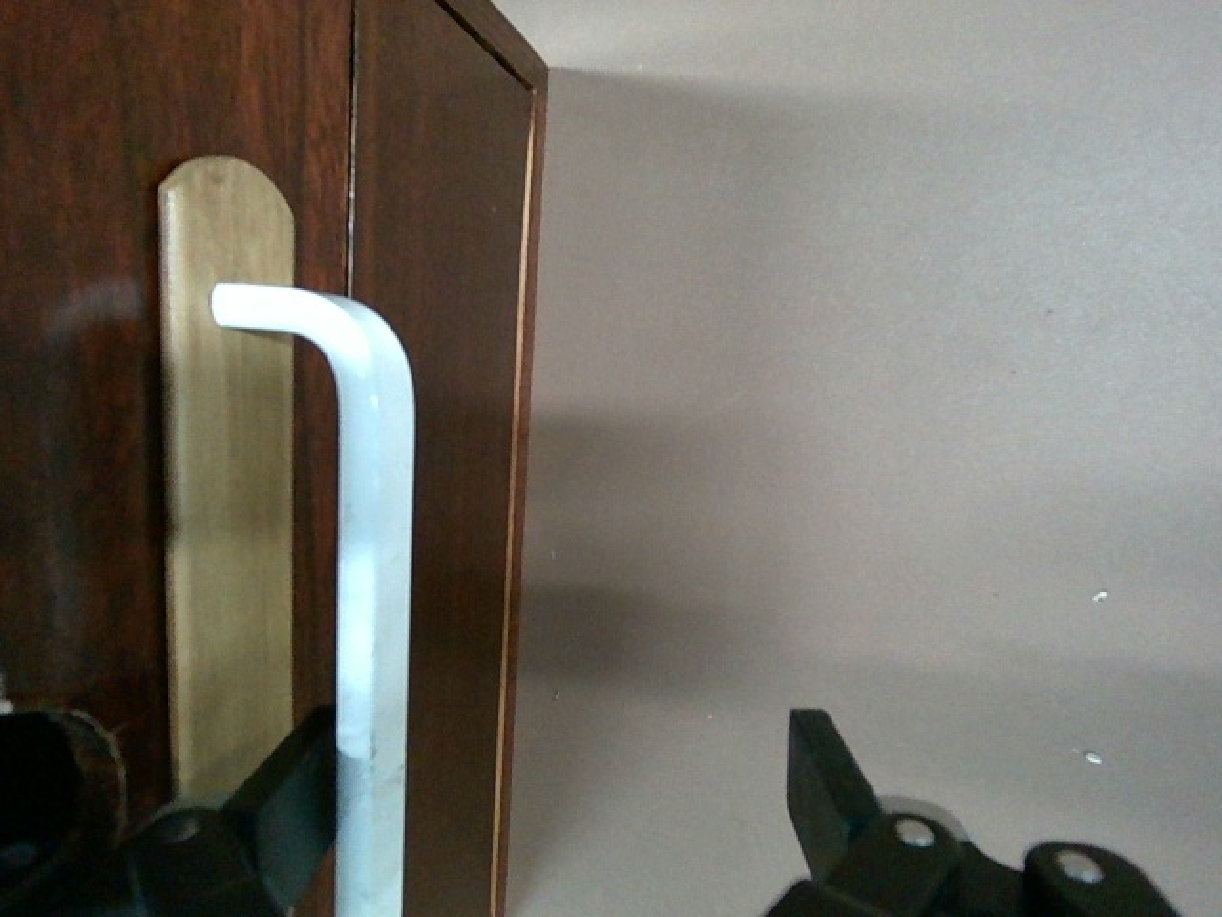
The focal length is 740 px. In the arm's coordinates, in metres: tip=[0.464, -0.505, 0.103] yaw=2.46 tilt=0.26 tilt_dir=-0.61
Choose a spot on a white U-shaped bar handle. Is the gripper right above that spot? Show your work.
White U-shaped bar handle: pixel (367, 358)
Where the gripper would land: (668, 602)
Gap right in the picture ≈ -0.018 m
Gap up in the picture ≈ 0.084 m
Picture right, in the arm's axes = (cos(yaw), sin(yaw)) = (cos(2.46), sin(2.46)) = (-0.777, 0.630)
Picture up, in the arm's axes = (-sin(yaw), cos(yaw)) = (-0.630, -0.777)
Move = gap right * picture right + gap up * picture up = -0.018 * (-0.777, 0.630) + 0.084 * (-0.630, -0.777) = (-0.039, -0.077) m
New position = tip + move = (0.464, -0.505) + (-0.039, -0.077) = (0.425, -0.582) m
Length of the move = sqrt((-0.039)^2 + (-0.077)^2) = 0.086 m
Lined up (within 0.02 m)? 0.086 >= 0.02, so no
